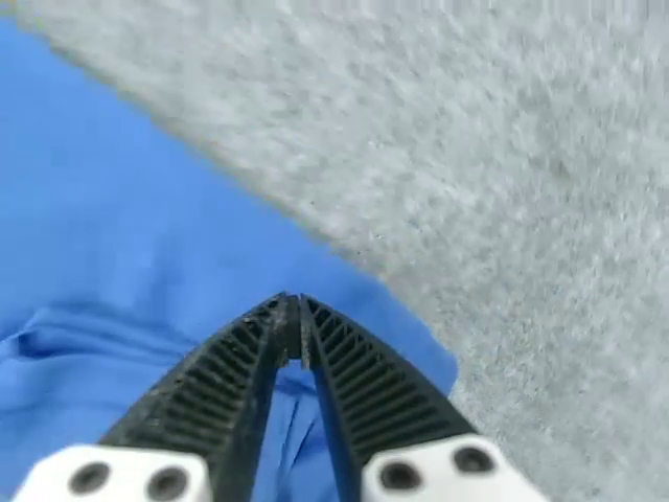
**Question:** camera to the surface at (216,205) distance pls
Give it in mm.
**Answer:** 182 mm

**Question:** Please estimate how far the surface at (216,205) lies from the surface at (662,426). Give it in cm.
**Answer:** 25.2 cm

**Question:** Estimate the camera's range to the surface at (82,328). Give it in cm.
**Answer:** 17.5 cm

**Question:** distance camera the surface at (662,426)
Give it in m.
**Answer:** 0.247 m

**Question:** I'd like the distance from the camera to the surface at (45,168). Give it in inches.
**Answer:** 6.6 in

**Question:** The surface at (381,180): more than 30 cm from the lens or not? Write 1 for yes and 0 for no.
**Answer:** 0

